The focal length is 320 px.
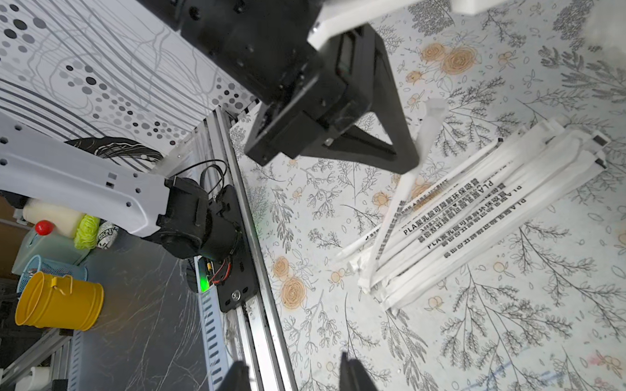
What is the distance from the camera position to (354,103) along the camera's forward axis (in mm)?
138

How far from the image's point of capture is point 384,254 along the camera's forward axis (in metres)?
0.361

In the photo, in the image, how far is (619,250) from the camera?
0.899 feet

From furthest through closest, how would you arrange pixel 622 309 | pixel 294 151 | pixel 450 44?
pixel 450 44 > pixel 622 309 > pixel 294 151

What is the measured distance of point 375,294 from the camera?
360 millimetres

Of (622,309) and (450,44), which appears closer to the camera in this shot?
(622,309)

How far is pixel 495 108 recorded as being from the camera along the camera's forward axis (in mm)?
370

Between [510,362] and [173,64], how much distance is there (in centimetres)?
65.1

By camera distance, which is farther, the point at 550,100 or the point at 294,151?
the point at 550,100

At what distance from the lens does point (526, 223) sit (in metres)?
0.314

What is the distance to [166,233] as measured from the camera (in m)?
0.383

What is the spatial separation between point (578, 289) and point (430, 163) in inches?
6.91

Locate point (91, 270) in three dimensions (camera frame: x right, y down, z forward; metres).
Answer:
(-0.521, 0.165, 0.707)

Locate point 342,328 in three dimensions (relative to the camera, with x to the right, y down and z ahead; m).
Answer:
(0.033, 0.143, 0.366)

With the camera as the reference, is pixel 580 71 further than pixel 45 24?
No

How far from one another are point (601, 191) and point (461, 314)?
0.159m

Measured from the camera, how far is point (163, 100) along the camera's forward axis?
0.633 metres

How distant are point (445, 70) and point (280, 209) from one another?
0.940 ft

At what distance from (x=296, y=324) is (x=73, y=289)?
0.492 metres

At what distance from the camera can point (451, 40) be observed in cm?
43.5

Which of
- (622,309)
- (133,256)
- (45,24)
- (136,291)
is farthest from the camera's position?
(133,256)

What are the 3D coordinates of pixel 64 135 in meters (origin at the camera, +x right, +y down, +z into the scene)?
(-0.500, -0.113, 0.603)

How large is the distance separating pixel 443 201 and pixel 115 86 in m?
0.598
